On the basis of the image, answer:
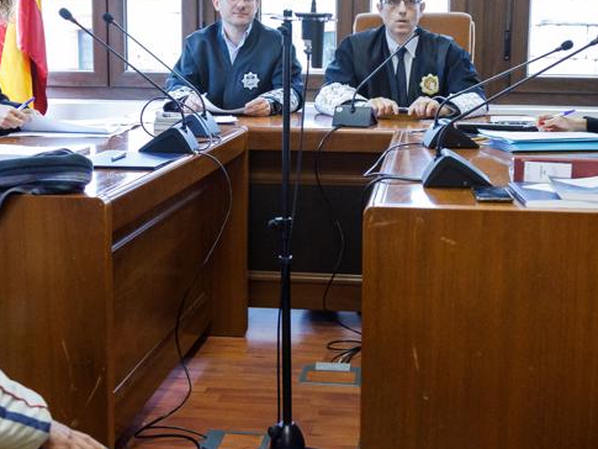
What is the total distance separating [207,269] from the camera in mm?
3104

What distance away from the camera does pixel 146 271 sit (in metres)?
2.34

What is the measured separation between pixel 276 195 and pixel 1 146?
121cm

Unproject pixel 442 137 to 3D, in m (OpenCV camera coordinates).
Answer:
(0.37, -0.23, 2.39)

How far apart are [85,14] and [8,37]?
0.54m

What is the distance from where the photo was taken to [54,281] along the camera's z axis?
5.72 ft

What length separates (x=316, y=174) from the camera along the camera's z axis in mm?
3163

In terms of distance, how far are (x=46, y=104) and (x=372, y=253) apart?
3.51 metres

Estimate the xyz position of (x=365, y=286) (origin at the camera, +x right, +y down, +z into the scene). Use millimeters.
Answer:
(118, 109, 1647)

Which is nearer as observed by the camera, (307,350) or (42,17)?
(307,350)

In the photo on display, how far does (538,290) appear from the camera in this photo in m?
1.62

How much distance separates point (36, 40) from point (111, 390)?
3.13 meters

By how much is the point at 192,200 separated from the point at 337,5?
7.58 ft

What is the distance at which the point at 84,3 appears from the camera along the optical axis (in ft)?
16.2

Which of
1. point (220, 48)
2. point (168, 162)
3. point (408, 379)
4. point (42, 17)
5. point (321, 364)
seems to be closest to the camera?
point (408, 379)

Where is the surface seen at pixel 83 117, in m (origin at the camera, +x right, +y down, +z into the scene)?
(-1.15, -0.57, 4.93)

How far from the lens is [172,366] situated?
2.70 meters

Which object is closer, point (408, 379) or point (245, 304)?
point (408, 379)

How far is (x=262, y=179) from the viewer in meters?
3.25

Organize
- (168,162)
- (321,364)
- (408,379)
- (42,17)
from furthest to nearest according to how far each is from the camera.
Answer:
(42,17) > (321,364) > (168,162) > (408,379)

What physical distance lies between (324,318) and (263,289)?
26cm

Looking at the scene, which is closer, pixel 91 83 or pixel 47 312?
pixel 47 312

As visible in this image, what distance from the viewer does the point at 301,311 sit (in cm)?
347
